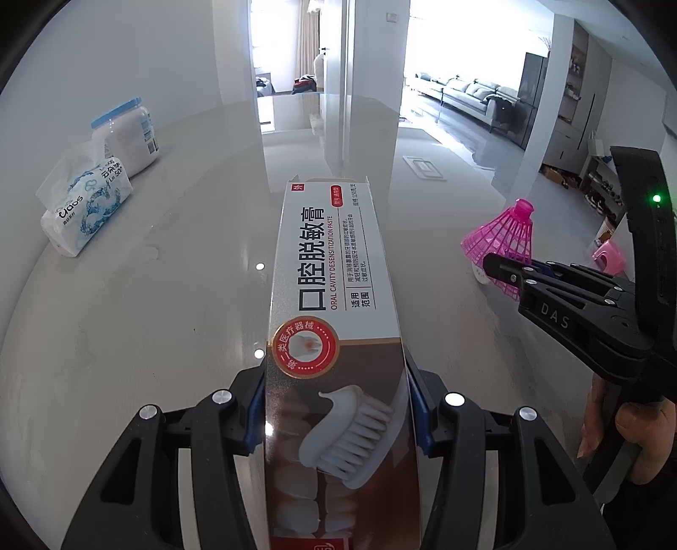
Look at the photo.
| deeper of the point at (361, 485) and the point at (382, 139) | the point at (382, 139) |
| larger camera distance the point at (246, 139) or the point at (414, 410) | the point at (246, 139) |
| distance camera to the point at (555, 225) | 164 centimeters |
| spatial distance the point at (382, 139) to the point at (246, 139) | 27 centimeters |
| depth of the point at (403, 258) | 23 centimeters |
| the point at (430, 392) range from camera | 8 centimeters |
